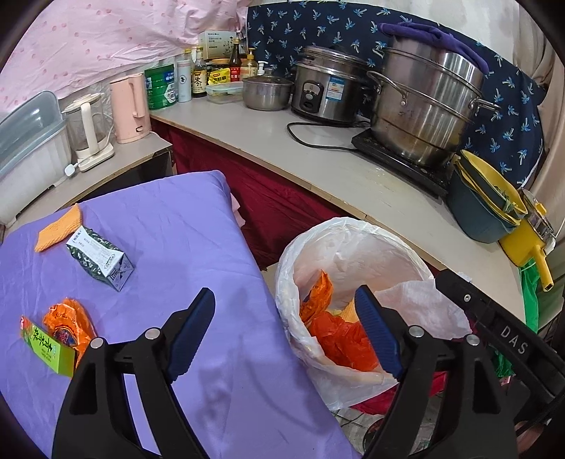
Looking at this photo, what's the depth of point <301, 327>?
Around 21.9 cm
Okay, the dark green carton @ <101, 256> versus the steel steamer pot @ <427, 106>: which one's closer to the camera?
The dark green carton
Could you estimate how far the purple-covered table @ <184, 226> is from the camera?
Around 32.8 cm
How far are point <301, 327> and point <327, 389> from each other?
Around 10.2 cm
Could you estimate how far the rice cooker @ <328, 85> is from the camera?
Around 54.3 cm
